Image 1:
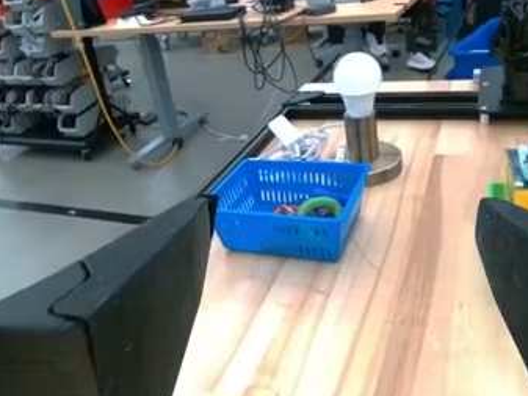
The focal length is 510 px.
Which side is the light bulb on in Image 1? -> right
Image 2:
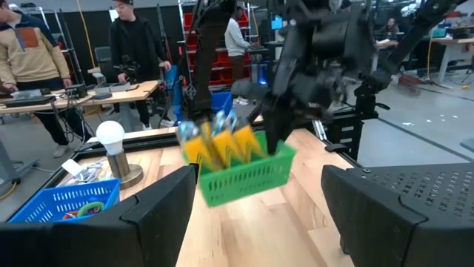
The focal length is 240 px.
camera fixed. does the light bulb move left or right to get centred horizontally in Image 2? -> right
